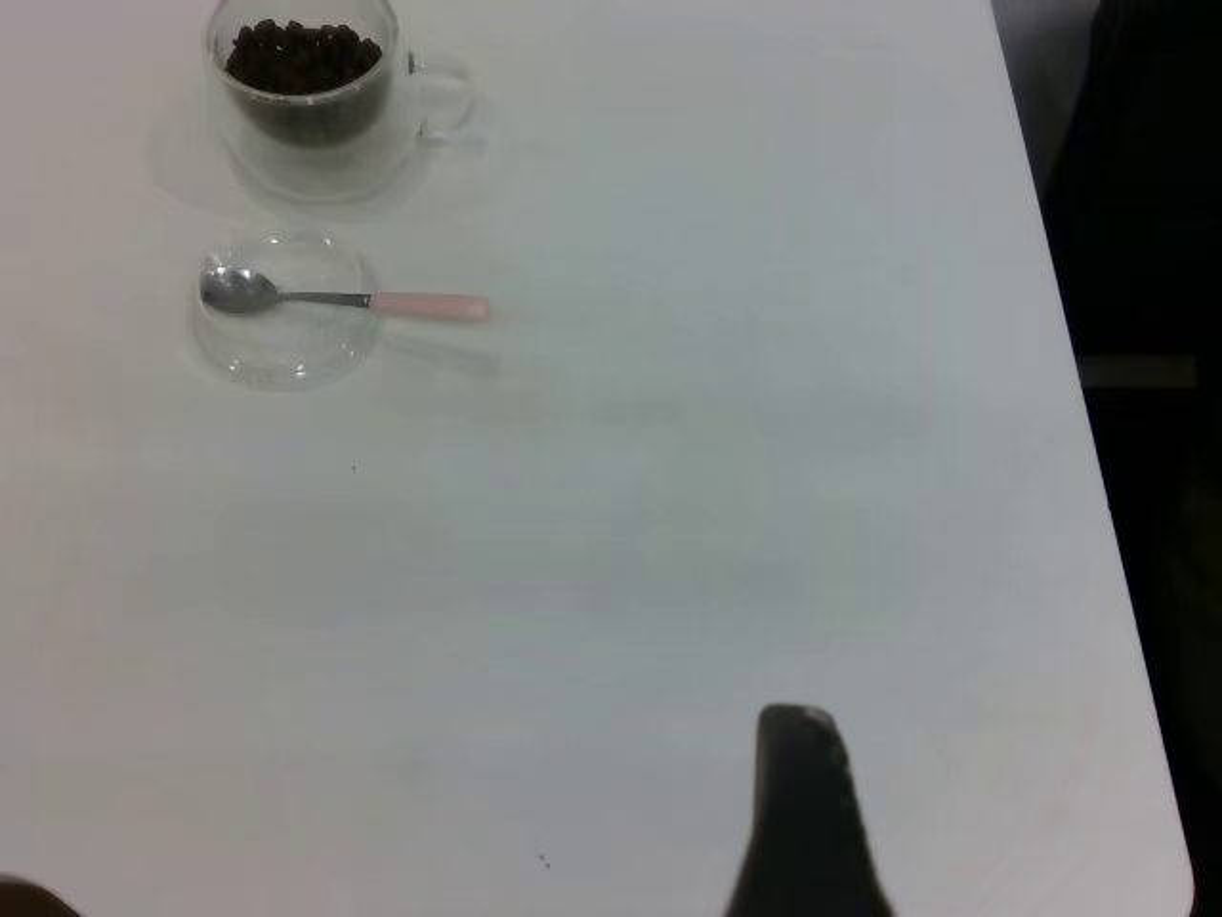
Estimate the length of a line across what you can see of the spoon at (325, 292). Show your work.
Actual span: about 13.3 cm
Opposite edges: (200, 289), (485, 298)
Span in the image = sqrt((485 - 200)^2 + (298 - 289)^2) = 285 px
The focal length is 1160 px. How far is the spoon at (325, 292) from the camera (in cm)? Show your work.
Depth = focal length * actual span / span in the image = 1160 * 13.3 / 285 = 54.1 cm
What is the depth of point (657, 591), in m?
0.492
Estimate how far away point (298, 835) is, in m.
0.438
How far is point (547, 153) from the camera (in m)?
0.603
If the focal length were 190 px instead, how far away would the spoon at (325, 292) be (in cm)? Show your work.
Depth = focal length * actual span / span in the image = 190 * 13.3 / 285 = 8.9 cm
